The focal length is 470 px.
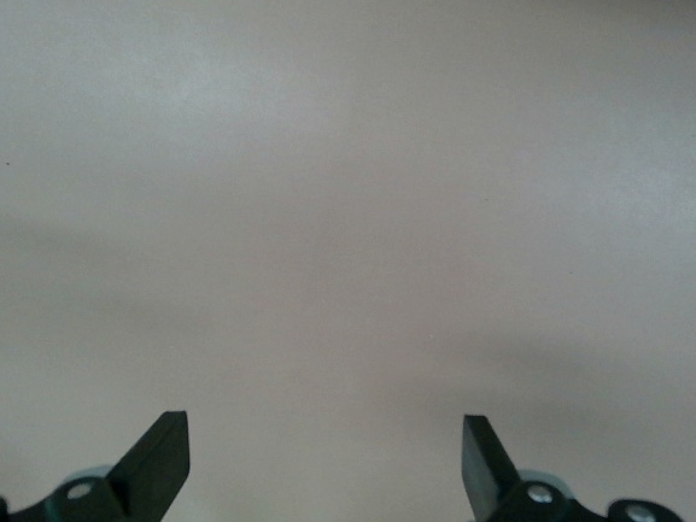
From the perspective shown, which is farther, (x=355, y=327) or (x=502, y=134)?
(x=355, y=327)

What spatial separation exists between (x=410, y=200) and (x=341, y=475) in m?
0.350

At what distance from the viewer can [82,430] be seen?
0.600m

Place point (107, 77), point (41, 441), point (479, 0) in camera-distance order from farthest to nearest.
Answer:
1. point (41, 441)
2. point (107, 77)
3. point (479, 0)

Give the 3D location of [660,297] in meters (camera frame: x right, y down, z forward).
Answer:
(0.358, 0.041, 0.522)

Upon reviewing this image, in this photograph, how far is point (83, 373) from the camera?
1.931 ft

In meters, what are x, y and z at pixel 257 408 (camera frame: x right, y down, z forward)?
(-0.111, 0.181, 0.579)

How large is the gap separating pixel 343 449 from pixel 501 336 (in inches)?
9.33

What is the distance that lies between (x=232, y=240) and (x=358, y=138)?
7.43 inches

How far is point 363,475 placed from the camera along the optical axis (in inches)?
22.89

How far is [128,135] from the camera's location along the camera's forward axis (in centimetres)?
54.1

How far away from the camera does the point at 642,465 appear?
0.551 m

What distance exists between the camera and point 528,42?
495 millimetres

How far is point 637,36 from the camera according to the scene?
48.5 cm

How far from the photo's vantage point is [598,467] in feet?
1.821

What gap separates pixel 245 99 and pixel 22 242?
324 mm

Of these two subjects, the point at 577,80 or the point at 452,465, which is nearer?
the point at 577,80

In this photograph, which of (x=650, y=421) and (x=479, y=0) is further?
(x=650, y=421)

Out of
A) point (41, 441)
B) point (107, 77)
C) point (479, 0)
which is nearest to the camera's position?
point (479, 0)

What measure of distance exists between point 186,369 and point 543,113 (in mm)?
514

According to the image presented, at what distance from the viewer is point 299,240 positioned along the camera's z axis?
54.5 centimetres

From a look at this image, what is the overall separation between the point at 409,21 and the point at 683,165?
1.120ft

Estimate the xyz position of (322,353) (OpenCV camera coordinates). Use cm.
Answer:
(-3.0, 11.1, 56.3)
